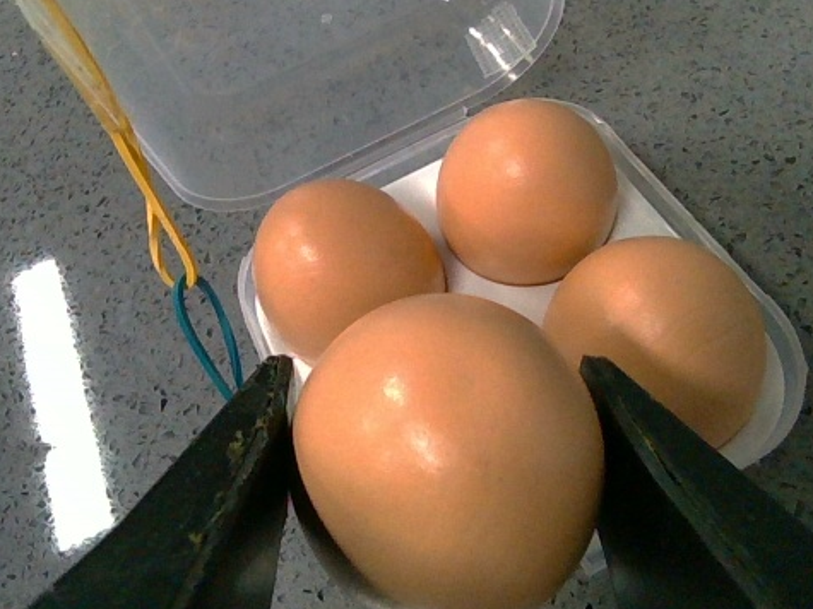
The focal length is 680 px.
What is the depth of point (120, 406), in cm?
19.4
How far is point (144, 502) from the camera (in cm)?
6.9
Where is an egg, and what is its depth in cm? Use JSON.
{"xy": [447, 438], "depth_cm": 7.6}
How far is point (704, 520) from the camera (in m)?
0.068
